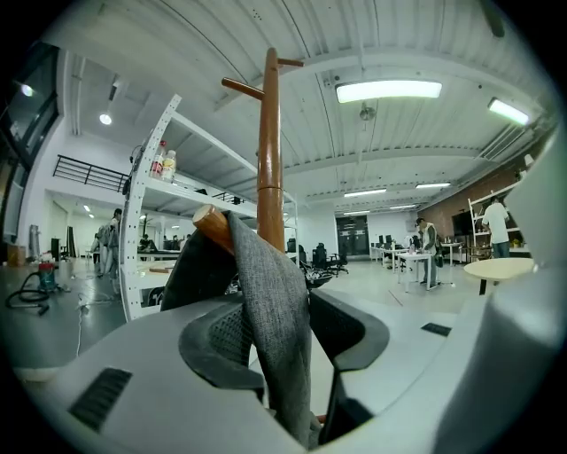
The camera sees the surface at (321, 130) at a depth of 1.9 m.
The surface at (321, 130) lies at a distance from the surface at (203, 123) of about 1.8 m.
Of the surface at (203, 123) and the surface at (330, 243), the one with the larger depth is the surface at (330, 243).
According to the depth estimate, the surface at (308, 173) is 3.3 m from the camera.
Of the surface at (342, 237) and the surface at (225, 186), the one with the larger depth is the surface at (342, 237).
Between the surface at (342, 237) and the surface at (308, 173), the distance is 3.6 m.
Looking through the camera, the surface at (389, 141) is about 1.9 m away.
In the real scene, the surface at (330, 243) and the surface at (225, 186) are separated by 4.6 m, point to point.
